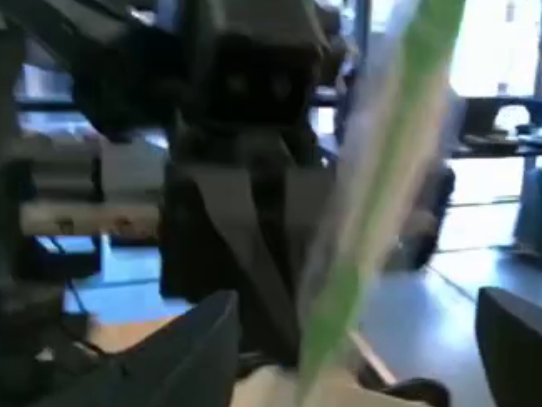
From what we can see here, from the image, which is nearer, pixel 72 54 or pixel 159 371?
pixel 159 371

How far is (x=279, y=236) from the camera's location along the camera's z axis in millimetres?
201

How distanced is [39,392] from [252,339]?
49.1 cm

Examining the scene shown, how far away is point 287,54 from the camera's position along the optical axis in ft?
0.692

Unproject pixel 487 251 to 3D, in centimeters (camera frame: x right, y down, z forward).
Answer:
(143.9, 31.4, 346.5)

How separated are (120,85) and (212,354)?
0.252 metres

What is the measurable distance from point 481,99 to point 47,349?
2.492 meters

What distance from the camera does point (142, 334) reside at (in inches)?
28.60

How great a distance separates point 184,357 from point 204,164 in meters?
0.144

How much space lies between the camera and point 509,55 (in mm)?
3986

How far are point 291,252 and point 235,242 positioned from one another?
0.019m

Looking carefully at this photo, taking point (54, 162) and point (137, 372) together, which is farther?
point (54, 162)

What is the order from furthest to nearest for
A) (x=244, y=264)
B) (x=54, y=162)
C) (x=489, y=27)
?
(x=489, y=27)
(x=54, y=162)
(x=244, y=264)

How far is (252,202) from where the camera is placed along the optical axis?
197 mm

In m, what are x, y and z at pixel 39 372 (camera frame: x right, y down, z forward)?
(-0.243, 0.179, 0.586)

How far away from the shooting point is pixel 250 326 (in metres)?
0.177

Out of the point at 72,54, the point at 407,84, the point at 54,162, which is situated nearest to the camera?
the point at 407,84

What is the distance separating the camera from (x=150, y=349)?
0.078 m

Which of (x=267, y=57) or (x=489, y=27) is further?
(x=489, y=27)

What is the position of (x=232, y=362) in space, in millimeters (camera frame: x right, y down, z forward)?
(-7, 28, 97)

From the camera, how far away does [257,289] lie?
0.566 ft

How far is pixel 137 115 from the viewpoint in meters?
0.320

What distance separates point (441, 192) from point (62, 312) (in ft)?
1.565
